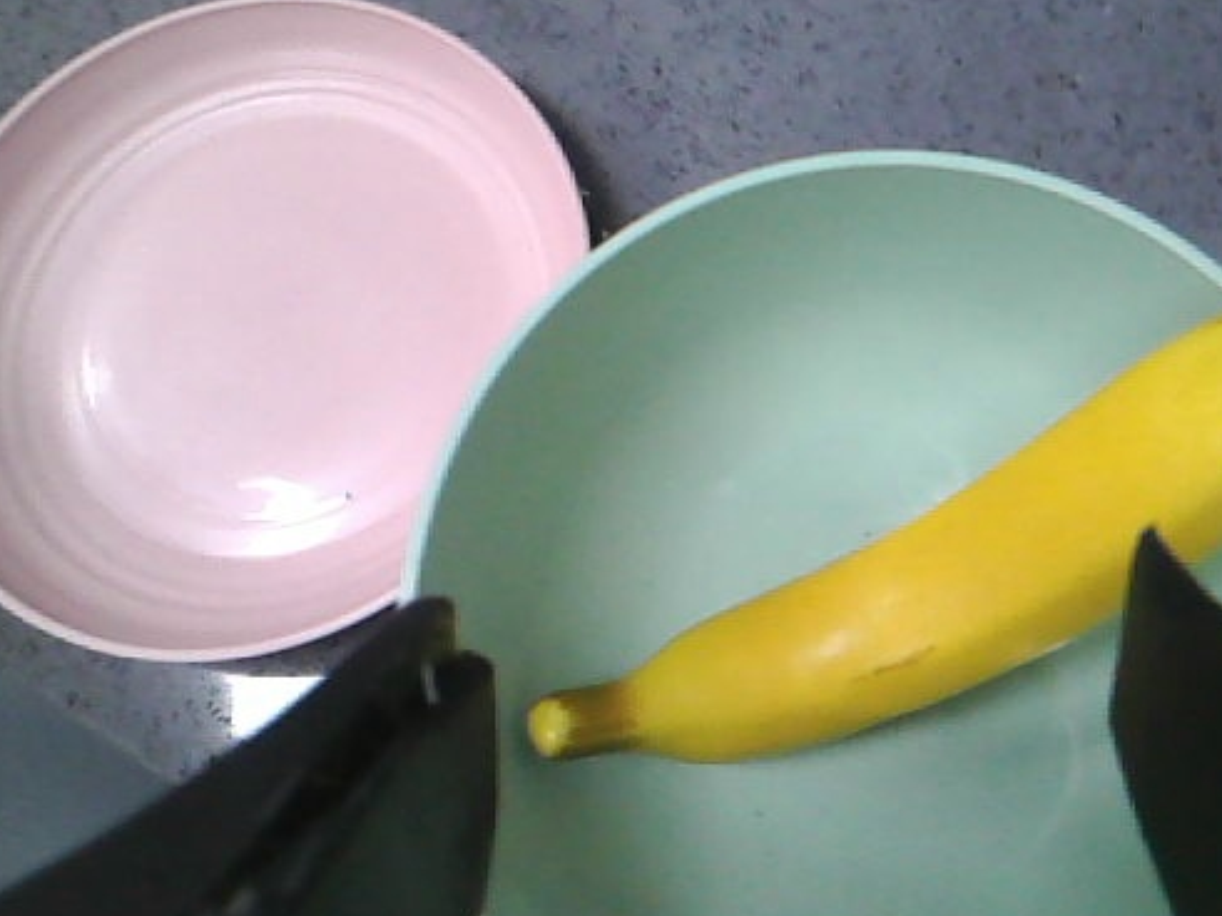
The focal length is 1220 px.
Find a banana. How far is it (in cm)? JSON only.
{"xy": [1031, 548], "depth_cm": 26.1}
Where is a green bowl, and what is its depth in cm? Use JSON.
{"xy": [780, 374], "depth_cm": 31.9}
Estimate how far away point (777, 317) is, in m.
0.307
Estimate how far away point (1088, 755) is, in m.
0.305
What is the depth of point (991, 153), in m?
0.378
